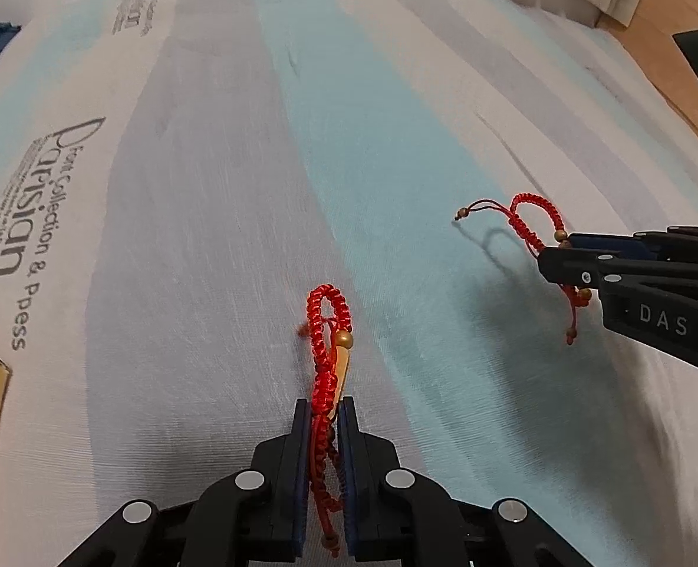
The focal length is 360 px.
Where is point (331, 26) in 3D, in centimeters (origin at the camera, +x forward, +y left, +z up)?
(45.3, 1.8, 39.6)

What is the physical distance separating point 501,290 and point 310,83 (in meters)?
0.273

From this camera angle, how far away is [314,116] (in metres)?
0.288

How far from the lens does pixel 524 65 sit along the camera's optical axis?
0.507 m

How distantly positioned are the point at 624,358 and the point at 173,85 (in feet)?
1.537

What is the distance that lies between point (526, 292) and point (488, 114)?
0.245 m

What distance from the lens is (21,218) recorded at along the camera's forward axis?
19.6 centimetres

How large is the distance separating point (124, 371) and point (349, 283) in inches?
4.82

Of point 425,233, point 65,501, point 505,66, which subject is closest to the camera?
point 65,501

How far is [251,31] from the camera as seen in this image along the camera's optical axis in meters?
0.423

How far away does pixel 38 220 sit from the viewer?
7.70 inches

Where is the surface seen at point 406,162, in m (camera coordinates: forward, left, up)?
(0.263, -0.044, 0.092)

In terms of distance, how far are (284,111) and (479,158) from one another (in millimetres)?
172

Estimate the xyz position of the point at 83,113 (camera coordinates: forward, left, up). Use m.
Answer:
(0.284, 0.280, 0.197)

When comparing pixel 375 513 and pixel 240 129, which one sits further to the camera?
pixel 240 129

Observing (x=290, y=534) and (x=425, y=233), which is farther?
(x=425, y=233)

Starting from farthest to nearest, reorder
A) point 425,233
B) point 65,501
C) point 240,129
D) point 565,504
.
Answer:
point 240,129
point 425,233
point 565,504
point 65,501

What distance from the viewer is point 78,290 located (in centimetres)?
16.6

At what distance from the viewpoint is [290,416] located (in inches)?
5.70

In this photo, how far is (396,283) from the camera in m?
0.195

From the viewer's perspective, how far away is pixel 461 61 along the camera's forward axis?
0.448 meters

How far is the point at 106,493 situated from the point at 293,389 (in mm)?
99

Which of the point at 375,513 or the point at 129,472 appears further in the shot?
the point at 129,472
